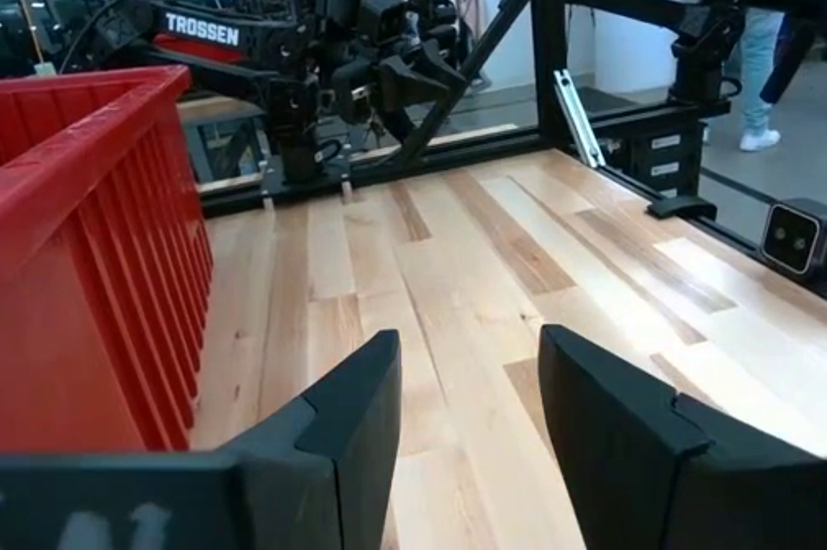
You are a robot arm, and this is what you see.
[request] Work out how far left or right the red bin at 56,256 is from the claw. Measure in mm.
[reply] Left: 143 mm.
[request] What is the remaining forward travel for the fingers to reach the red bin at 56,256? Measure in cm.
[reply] 8.1 cm.
